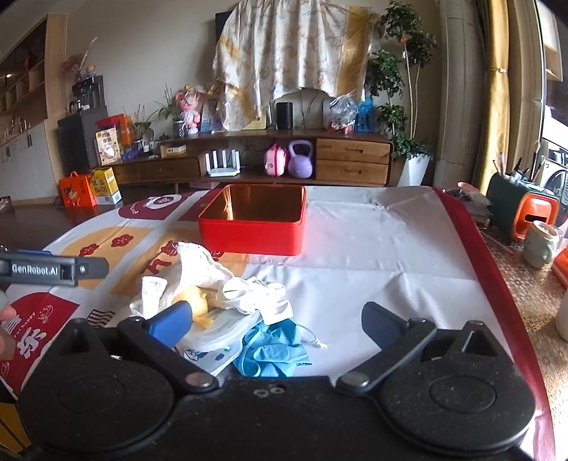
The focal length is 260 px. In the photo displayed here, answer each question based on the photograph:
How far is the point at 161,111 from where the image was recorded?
1.896m

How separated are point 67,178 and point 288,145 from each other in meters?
2.044

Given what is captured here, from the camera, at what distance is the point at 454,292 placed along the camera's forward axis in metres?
0.336

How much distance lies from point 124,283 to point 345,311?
34.3 cm

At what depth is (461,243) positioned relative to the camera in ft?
1.369

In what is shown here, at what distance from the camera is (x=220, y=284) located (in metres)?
0.283

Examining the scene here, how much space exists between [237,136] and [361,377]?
181.6 cm

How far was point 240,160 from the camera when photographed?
6.672 feet

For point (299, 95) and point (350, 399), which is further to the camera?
point (299, 95)

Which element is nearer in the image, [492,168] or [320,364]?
[320,364]

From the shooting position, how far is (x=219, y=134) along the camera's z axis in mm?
1756

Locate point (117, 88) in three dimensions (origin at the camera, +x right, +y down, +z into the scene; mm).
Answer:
(-1506, -1433, 1816)

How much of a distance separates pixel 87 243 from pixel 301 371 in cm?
53.9

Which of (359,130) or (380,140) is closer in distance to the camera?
(380,140)

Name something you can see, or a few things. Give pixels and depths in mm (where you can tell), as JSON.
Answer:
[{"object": "blue cloth", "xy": [273, 349], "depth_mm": 241}, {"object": "orange stool", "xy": [533, 216]}, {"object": "mug", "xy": [540, 245]}]

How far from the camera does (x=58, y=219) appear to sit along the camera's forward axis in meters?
1.794

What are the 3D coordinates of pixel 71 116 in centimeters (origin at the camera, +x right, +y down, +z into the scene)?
(-188.0, -113.3, 163.9)

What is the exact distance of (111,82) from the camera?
70.38 inches
